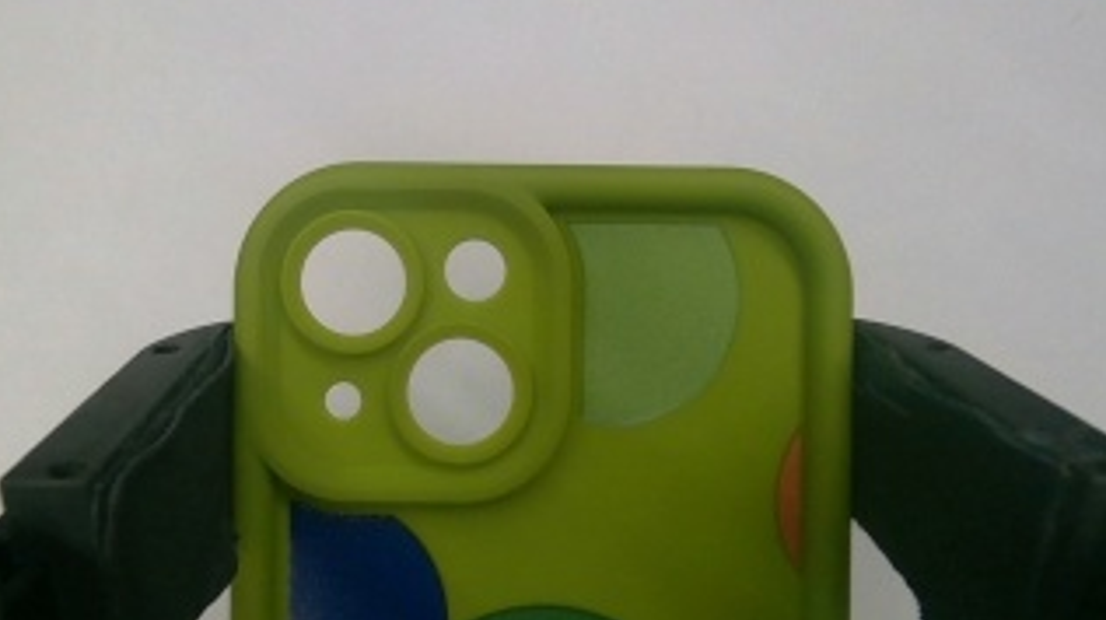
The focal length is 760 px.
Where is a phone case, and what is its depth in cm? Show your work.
Location: (544, 341)
Edge pixels: (239, 450), (845, 450)
Apparent span = 845 - 239 = 606 px
True span ~ 7.1 cm
Depth = focal length * true span / apparent span = 760 * 7.1 / 606 = 8.9 cm
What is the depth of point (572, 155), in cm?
21.7
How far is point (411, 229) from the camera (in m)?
0.090
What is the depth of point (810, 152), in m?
0.220
